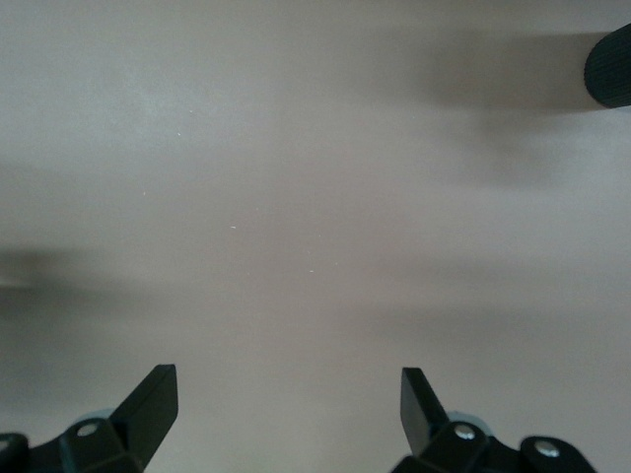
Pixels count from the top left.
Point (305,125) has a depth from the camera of 0.51 m.
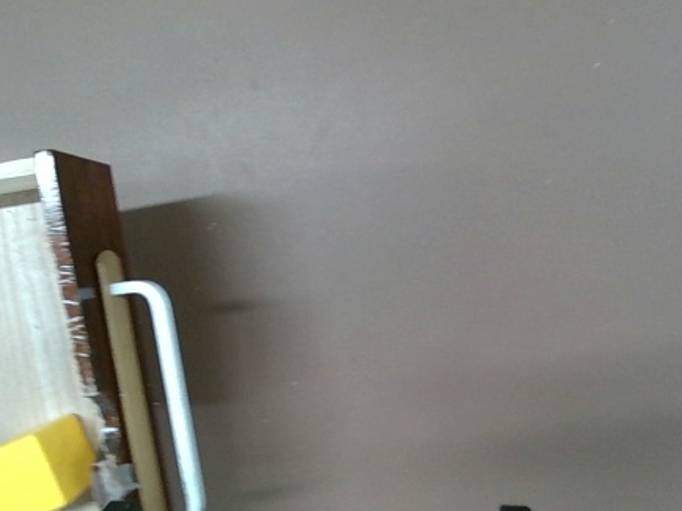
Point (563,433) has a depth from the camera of 0.49 m.
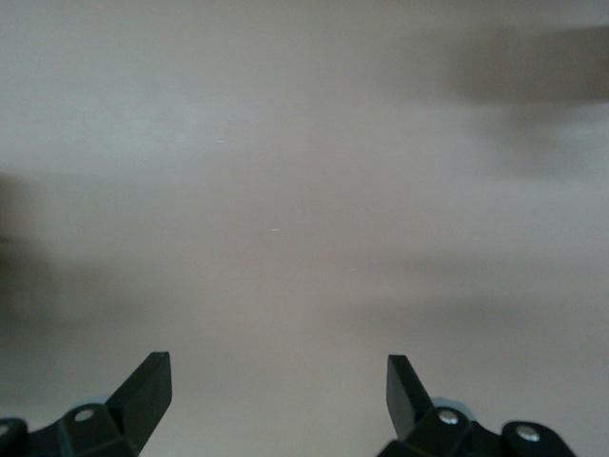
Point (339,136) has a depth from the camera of 0.51 m.
